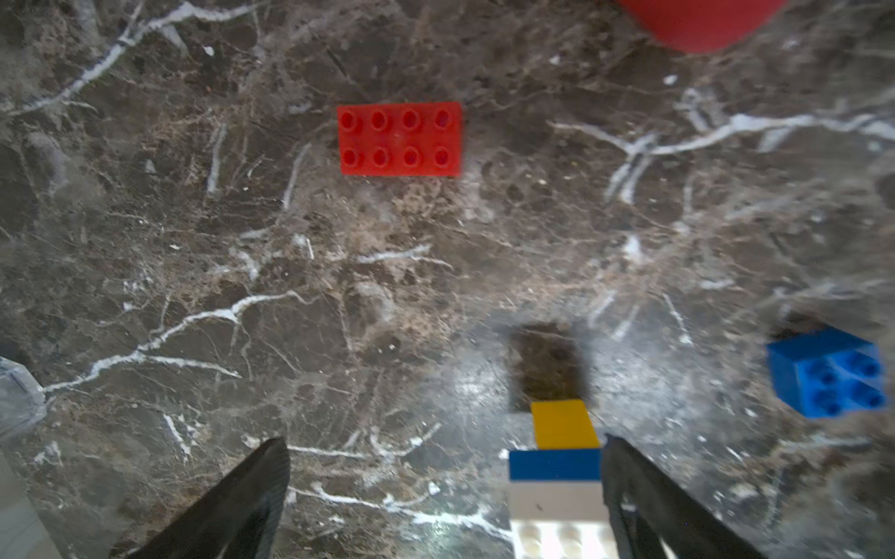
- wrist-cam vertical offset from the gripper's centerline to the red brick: Up: 7.6 centimeters.
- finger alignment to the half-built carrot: Right: 5.6 centimeters, down: 5.8 centimeters.
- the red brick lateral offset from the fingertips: Left: 2.2 centimeters.
